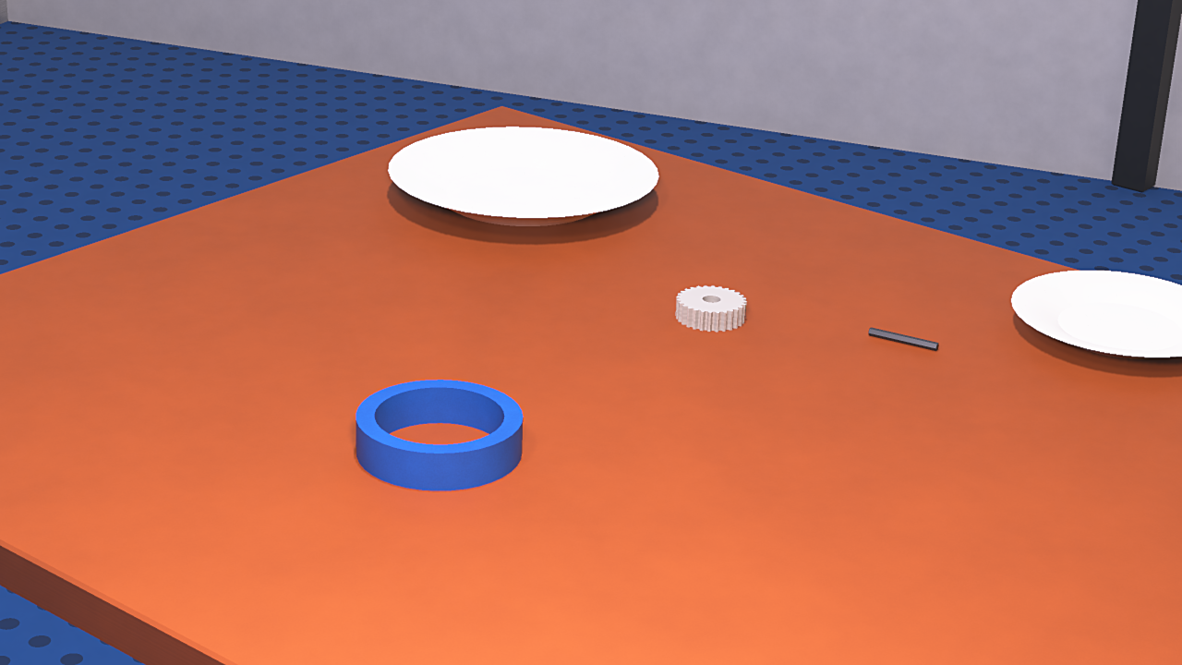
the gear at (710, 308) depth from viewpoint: 1.41 m.
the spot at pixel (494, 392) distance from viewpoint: 1.25 m.
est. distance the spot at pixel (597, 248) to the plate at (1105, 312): 0.37 m.
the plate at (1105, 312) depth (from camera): 1.45 m.
